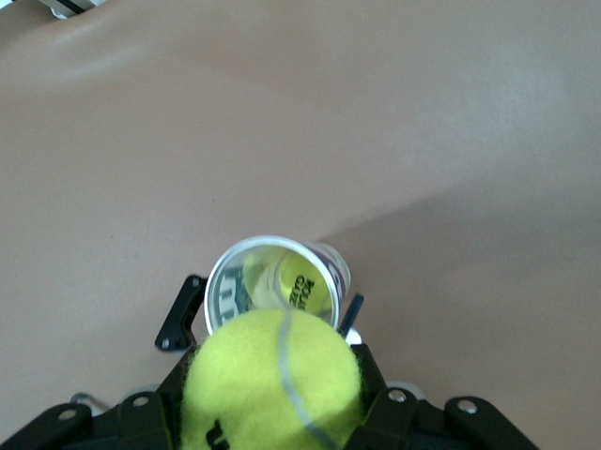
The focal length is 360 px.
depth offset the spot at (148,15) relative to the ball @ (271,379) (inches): 12
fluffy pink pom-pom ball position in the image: Can't see any fluffy pink pom-pom ball
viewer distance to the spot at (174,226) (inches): 17
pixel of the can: (277,281)
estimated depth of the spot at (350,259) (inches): 15
